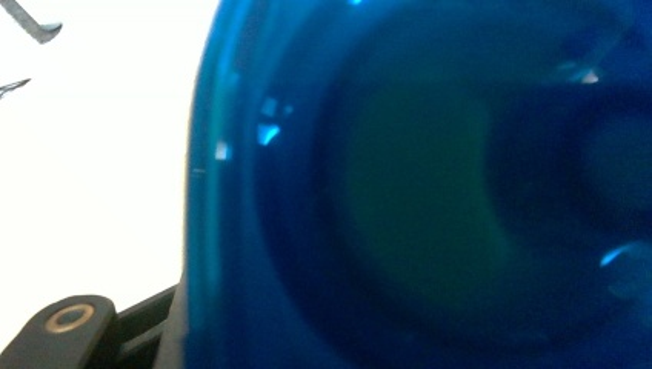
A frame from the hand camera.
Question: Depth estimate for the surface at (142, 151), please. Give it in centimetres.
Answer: Around 20.7 centimetres.

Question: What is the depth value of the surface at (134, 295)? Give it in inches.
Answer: Somewhere near 7.4 inches.

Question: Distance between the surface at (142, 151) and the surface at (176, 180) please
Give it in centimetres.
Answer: The distance is about 3.1 centimetres.

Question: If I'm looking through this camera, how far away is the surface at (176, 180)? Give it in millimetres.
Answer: 201 millimetres or so.

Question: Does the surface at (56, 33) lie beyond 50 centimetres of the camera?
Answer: yep

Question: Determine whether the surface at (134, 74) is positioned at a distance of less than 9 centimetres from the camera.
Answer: nope

